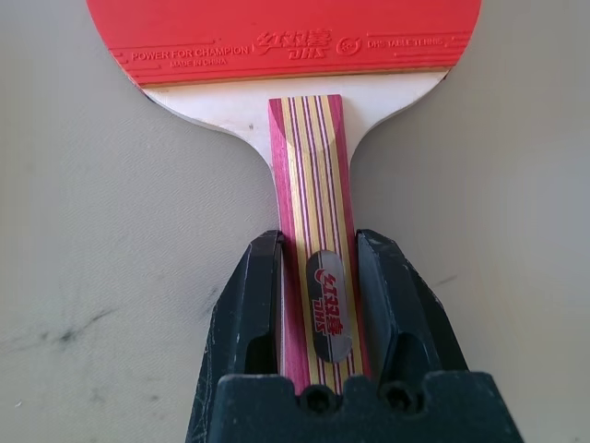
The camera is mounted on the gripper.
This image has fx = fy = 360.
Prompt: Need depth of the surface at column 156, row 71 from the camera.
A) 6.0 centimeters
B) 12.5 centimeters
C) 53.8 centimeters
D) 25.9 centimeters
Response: B

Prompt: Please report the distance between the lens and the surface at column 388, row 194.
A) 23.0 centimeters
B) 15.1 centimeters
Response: B

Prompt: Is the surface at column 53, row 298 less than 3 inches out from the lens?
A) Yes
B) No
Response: B

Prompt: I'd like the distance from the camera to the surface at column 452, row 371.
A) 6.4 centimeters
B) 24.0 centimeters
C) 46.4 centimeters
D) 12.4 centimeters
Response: A

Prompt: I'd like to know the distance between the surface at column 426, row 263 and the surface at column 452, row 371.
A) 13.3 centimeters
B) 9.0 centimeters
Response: B

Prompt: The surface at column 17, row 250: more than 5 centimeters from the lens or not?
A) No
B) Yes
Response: B

